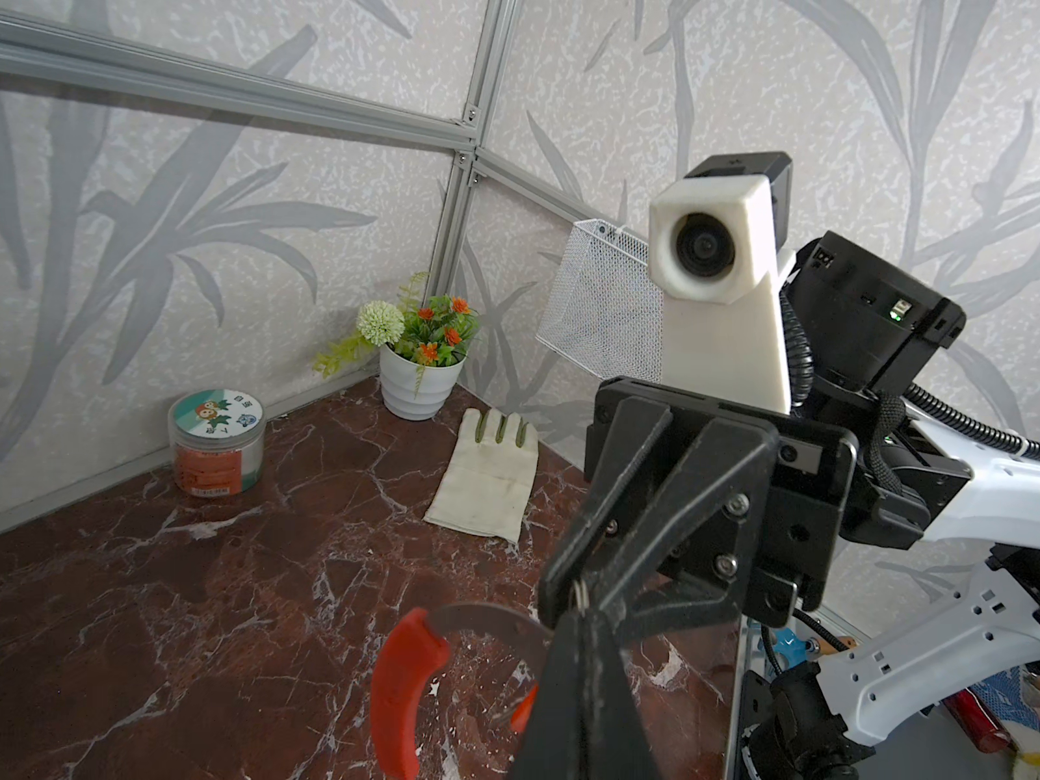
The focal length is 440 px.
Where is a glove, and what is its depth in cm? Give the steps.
Location: (486, 473)
Opposite edges: (449, 462), (533, 484)
Span in pixels = sqrt((533 - 449)^2 + (484 - 462)^2) = 87 px
Physical span: about 13.4 cm
Distance from the camera = focal length * physical span / span in pixels = 440 * 13.4 / 87 = 67.8 cm
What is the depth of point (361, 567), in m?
0.505
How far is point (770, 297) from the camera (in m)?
0.143
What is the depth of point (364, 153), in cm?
58.5
